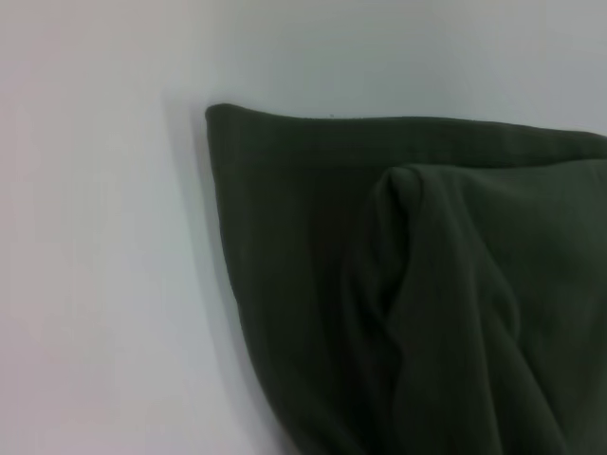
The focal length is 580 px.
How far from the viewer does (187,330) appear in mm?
173

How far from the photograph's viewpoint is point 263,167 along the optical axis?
201 mm

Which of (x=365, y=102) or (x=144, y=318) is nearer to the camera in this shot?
(x=144, y=318)

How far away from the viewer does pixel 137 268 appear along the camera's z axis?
0.558 ft

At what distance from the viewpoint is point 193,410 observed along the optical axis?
0.168 metres

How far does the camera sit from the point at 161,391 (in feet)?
0.542

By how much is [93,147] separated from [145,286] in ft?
0.145

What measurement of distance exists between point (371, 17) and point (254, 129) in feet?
0.261

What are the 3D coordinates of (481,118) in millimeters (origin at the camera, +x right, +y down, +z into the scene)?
(81, -49, 255)

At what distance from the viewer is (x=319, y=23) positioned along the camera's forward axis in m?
0.224

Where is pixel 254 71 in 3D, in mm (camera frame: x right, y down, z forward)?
(-15, -57, 206)

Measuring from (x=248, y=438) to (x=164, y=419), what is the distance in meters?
0.027

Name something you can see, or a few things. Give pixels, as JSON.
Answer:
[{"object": "shirt", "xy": [427, 284]}]

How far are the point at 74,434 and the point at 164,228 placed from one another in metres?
0.062

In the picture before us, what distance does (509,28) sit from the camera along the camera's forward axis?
0.915 feet

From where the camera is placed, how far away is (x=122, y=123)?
0.178 metres

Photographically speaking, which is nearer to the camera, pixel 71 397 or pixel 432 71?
pixel 71 397
